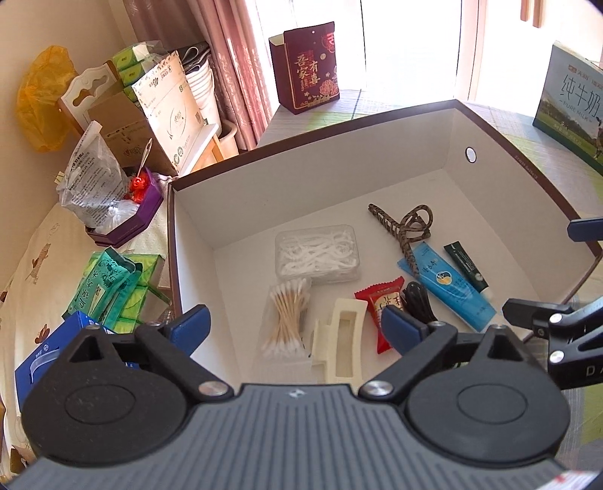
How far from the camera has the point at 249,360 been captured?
0.256 meters

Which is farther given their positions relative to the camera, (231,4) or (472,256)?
(231,4)

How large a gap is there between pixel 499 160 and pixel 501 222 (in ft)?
0.257

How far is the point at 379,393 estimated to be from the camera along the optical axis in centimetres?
5.8

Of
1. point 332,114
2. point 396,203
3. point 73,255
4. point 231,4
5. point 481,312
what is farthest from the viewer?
point 231,4

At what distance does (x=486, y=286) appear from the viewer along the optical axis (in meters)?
0.243

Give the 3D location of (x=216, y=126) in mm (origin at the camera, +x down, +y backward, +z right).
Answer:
(-538, -1213, -377)

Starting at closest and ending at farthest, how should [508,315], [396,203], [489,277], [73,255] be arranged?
1. [508,315]
2. [489,277]
3. [396,203]
4. [73,255]

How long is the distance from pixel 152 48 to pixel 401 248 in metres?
1.250

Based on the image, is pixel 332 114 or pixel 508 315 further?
pixel 332 114

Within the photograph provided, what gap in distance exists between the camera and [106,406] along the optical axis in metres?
0.045

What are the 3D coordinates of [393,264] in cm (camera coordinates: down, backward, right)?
(2.7, -29.2, 10.5)

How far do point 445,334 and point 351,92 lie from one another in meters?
0.564

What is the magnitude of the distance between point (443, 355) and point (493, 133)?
27.7 centimetres

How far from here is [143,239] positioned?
2.499 ft

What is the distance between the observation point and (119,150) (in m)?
0.862

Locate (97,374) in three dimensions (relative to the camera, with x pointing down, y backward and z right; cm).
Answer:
(3.6, -5.4, -5.3)

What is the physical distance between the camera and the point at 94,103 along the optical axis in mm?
850

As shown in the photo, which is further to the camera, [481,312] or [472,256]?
[472,256]

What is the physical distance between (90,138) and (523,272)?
108.7cm

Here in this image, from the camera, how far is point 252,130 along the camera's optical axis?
1550 mm

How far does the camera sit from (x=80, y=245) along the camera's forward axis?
818mm

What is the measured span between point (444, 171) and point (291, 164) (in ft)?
0.757
